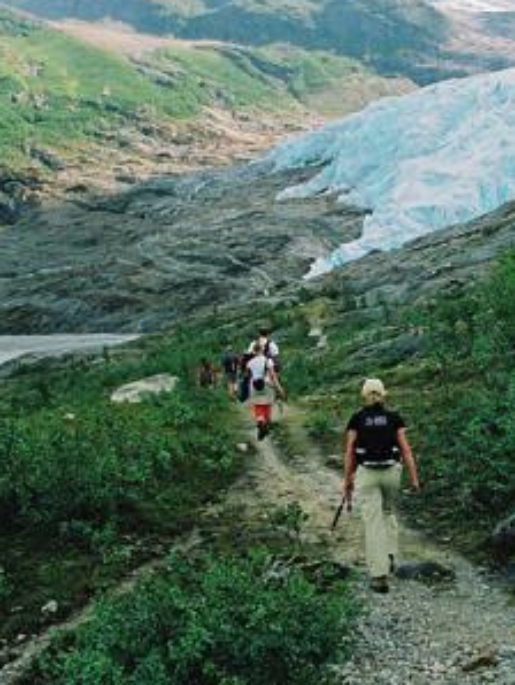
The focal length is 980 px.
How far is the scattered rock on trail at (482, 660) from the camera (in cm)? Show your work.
Edges: (461, 667), (498, 657)
Physical span ≈ 40.2 cm
Span in the image = √((498 − 461)² + (667 − 657)²) = 38 px
Distance = focal length × physical span ÷ span in the image = 980 × 40.2 ÷ 38 = 1036.7 cm
